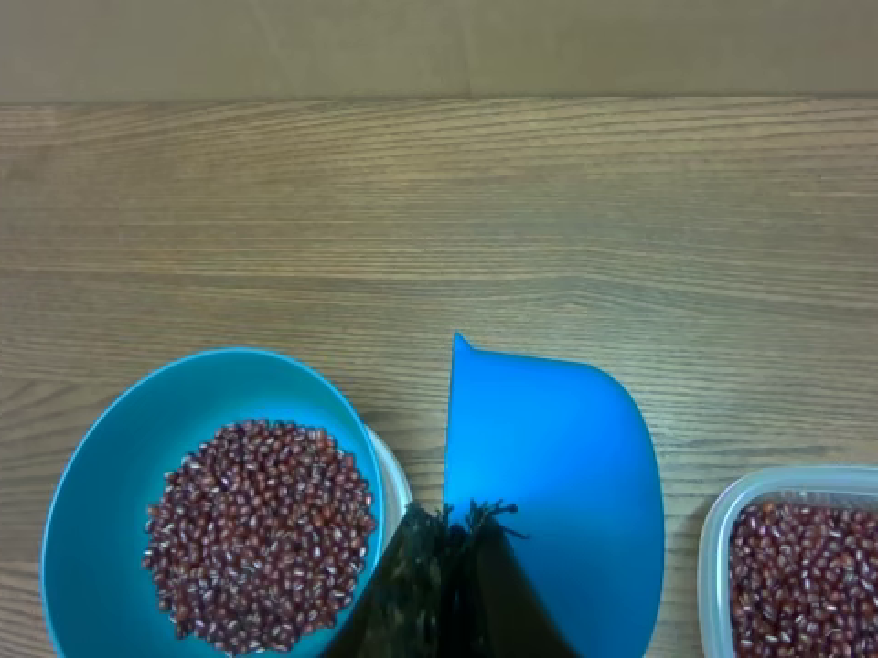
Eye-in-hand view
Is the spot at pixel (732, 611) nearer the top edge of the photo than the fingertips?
no
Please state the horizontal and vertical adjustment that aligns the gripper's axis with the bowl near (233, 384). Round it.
0.13m to the left and 0.09m down
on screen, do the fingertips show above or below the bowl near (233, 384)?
below
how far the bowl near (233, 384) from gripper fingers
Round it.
approximately 0.26m
